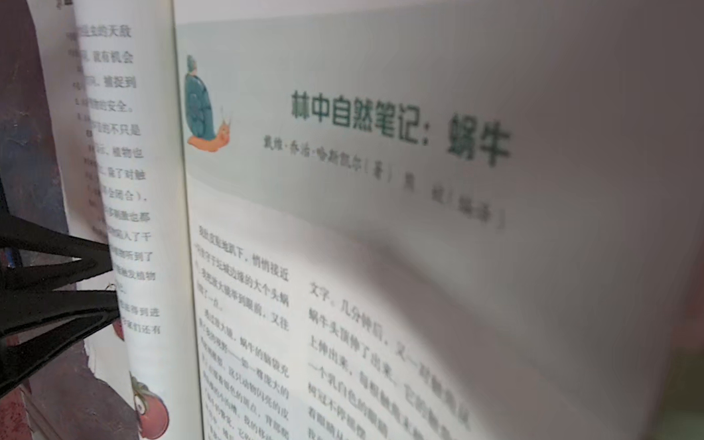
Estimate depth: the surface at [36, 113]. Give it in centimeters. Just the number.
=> 31.4
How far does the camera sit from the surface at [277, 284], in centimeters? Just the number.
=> 15.8
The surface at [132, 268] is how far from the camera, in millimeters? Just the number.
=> 187
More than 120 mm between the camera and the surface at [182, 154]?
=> Yes.
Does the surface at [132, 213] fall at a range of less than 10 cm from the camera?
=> No.
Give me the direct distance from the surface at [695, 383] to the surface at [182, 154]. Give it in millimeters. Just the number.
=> 174
